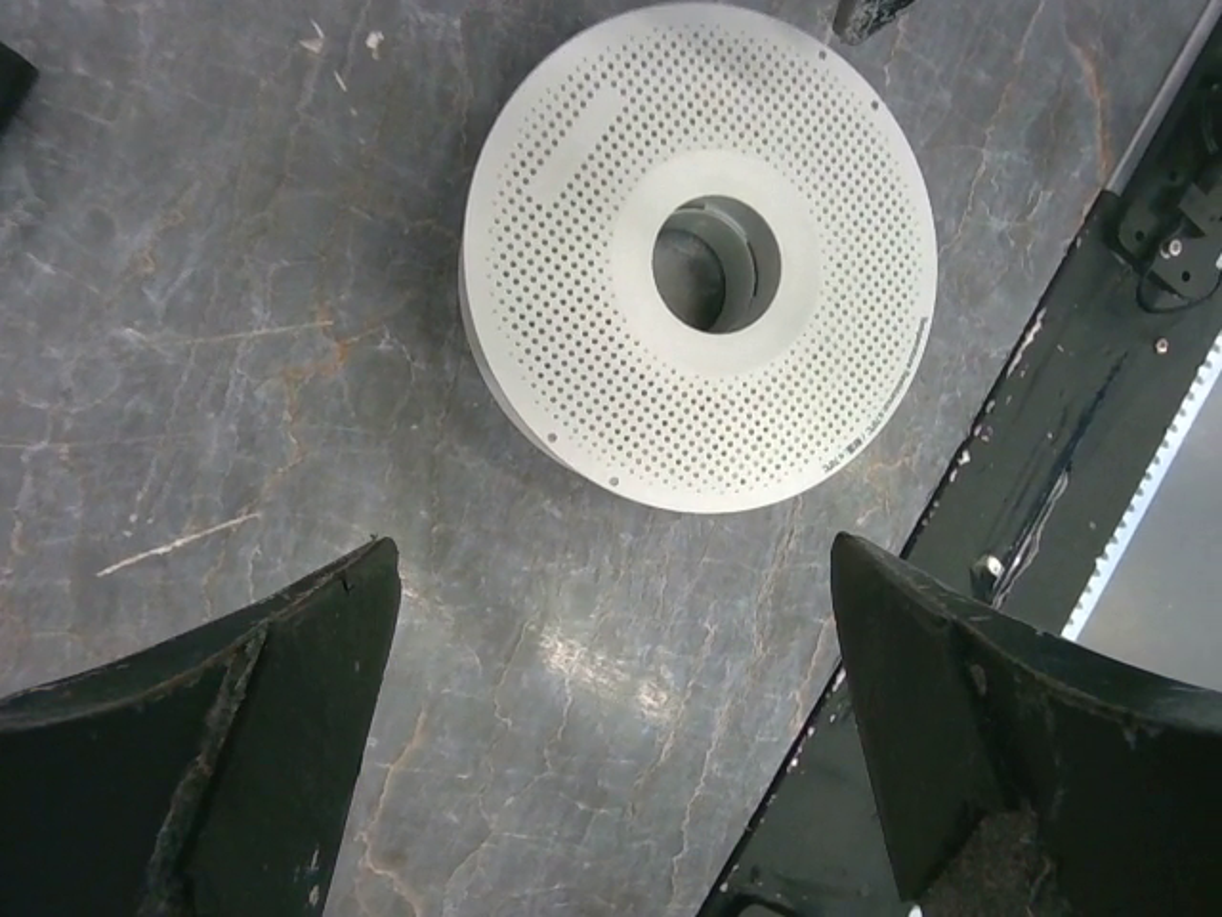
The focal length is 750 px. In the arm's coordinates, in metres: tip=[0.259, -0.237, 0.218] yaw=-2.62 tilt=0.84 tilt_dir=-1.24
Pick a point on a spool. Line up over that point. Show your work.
Spool: at (701, 125)
Going straight down, the gripper lands at: (525, 480)
Gap right in the image ≈ 0.064 m
Gap up in the image ≈ 0.142 m
Image right, in the arm's axes = (cos(yaw), sin(yaw)) = (cos(-2.62), sin(-2.62)) = (-0.867, -0.498)
Image up, in the arm's axes = (-sin(yaw), cos(yaw)) = (0.498, -0.867)
Move = gap right × image right + gap up × image up = 0.064 × (-0.867, -0.498) + 0.142 × (0.498, -0.867) = (0.015, -0.155) m
Target = tip + move = (0.259, -0.237) + (0.015, -0.155) = (0.274, -0.392) m
Length of the move = √(0.015² + (-0.155)²) = 0.156 m
Already lined up (within 0.02 m)? 0.156 ≥ 0.02, so no
